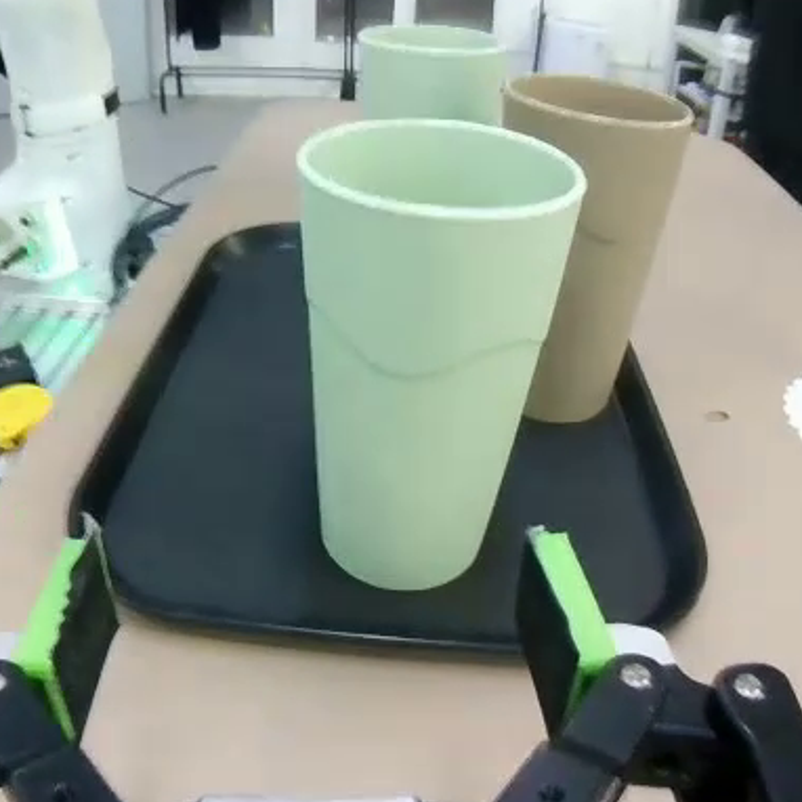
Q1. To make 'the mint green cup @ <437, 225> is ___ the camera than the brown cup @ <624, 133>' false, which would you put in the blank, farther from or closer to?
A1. Farther from

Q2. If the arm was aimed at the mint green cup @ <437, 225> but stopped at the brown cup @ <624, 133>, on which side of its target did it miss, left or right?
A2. Right

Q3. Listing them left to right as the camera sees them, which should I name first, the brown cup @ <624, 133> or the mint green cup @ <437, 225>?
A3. The mint green cup

